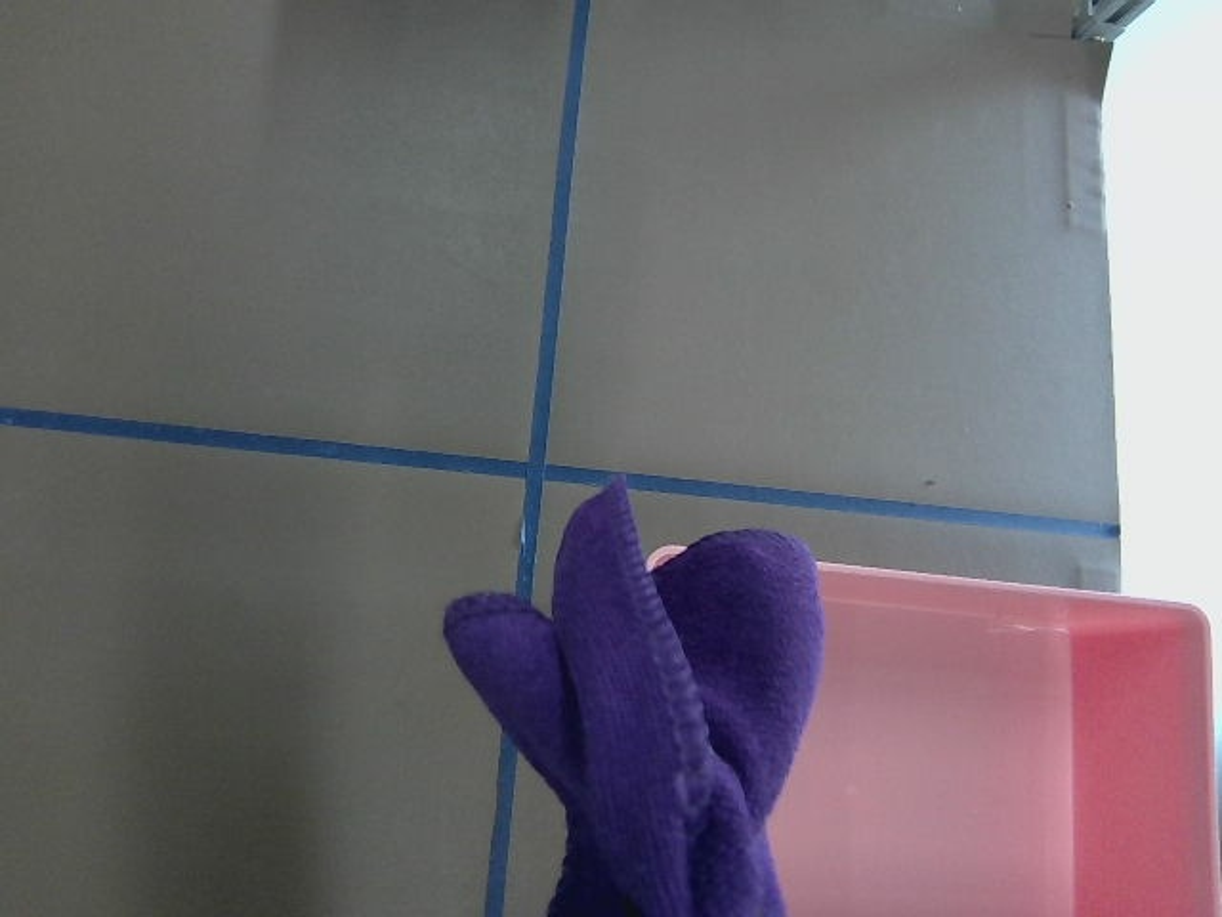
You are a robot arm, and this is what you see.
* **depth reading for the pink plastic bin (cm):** 55
